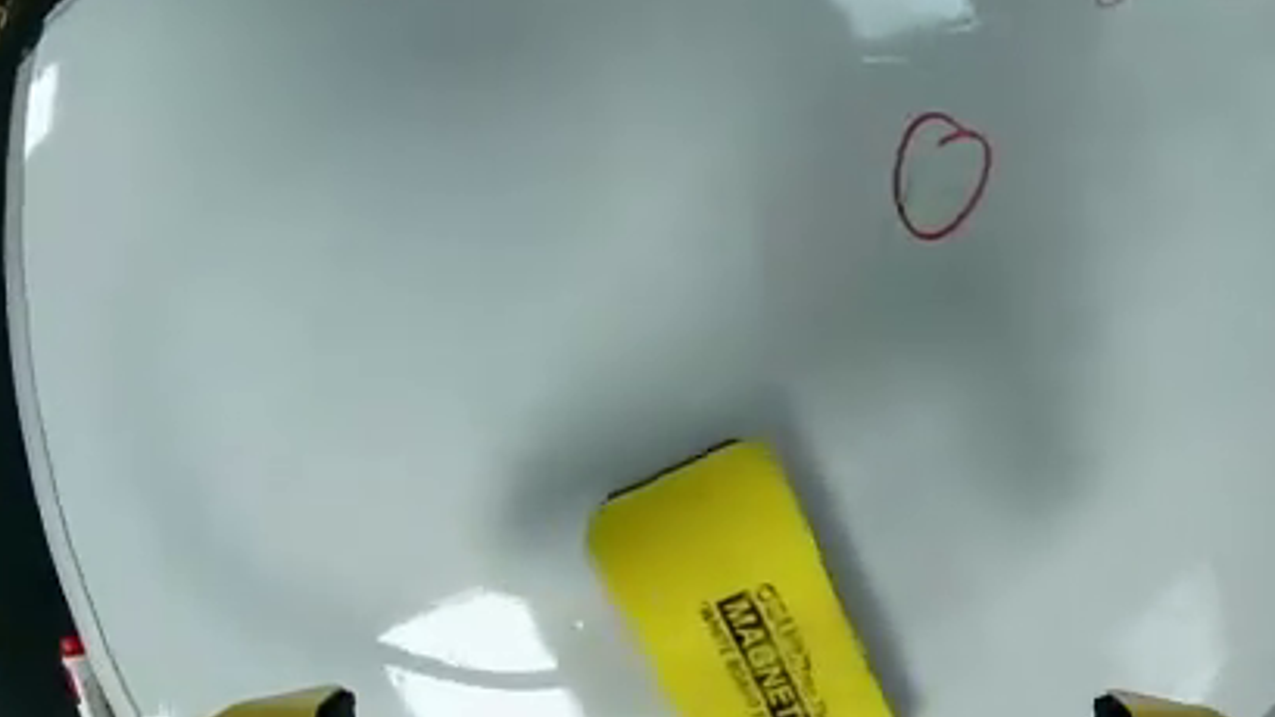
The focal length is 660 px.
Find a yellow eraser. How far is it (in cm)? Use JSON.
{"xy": [702, 553], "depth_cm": 15.0}
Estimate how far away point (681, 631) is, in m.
0.149
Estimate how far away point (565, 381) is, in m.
0.175
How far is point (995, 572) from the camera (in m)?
0.183
